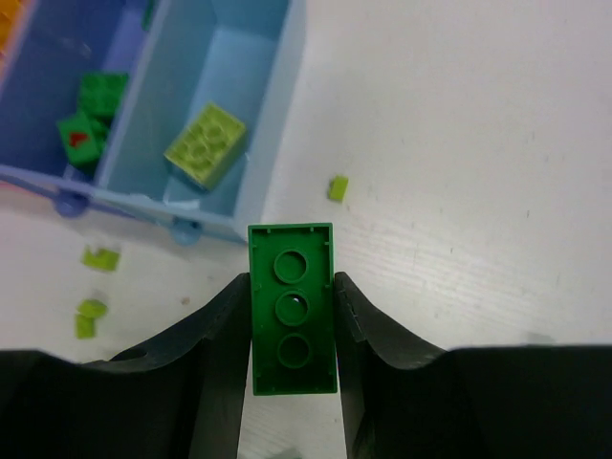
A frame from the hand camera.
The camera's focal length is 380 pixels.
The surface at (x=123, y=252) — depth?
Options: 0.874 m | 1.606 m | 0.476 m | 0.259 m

0.259 m

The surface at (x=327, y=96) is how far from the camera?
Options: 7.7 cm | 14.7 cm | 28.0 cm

28.0 cm

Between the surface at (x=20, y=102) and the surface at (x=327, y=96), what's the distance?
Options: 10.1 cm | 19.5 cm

19.5 cm

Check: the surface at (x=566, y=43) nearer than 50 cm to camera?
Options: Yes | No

Yes

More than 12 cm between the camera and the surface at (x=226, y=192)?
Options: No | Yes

Yes

